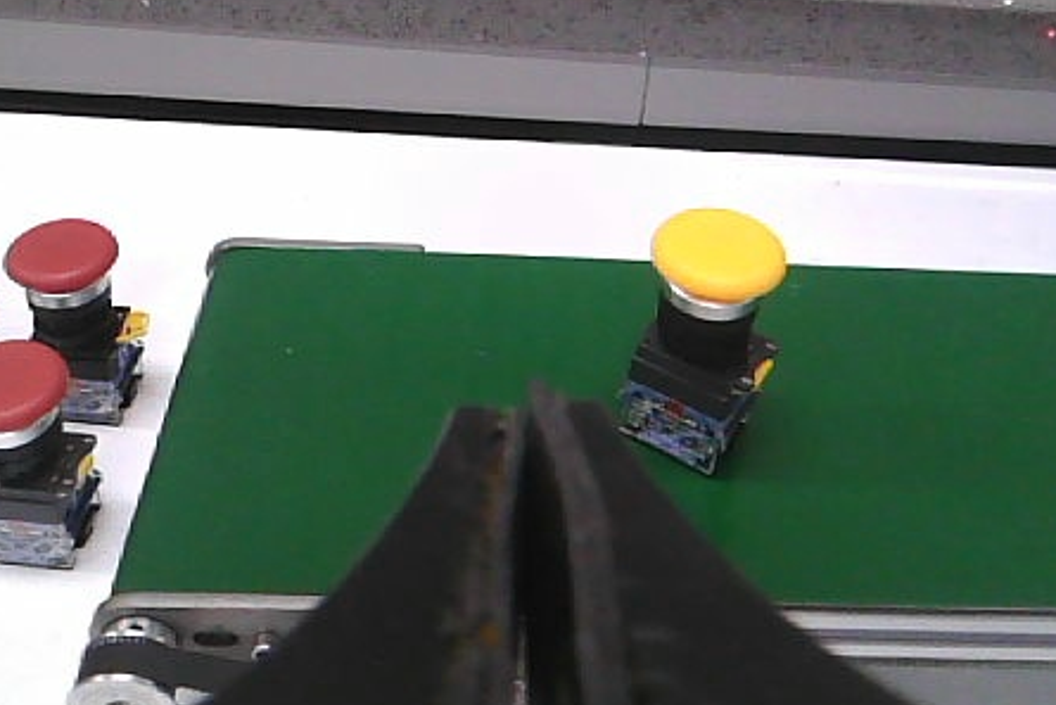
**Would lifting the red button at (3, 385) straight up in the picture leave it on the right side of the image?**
no

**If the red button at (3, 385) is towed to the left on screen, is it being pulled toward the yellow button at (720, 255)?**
no

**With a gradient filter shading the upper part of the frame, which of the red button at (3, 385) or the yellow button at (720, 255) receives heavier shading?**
the yellow button

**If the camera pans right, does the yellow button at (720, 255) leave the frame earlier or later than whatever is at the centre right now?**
later

